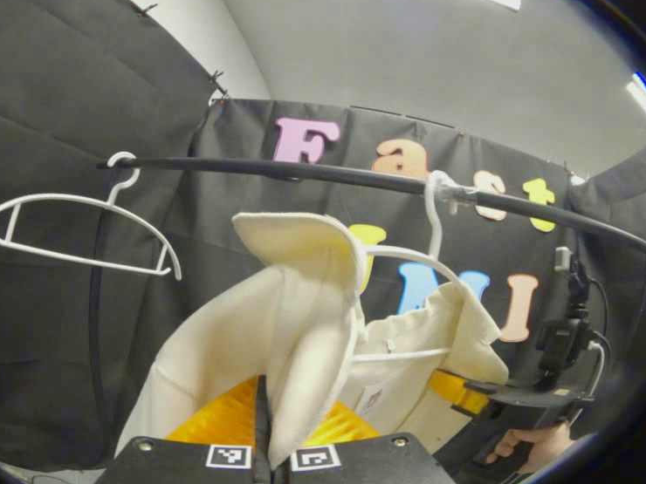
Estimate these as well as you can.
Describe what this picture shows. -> Two grippers are near a cream garment on a white hanger, with an empty hanger to the left and colourful letters on a dark backdrop.
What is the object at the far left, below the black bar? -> An empty white hanger
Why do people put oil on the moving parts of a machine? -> Oil reduces friction, so the parts move smoothly and wear out more slowly.
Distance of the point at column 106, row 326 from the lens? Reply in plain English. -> The point at column 106, row 326 sits 77.7 cm from the camera.
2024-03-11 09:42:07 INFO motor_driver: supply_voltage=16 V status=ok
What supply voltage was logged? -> 16 V
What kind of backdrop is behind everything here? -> Dark sheeting covers the walls, with a pale ceiling above it.
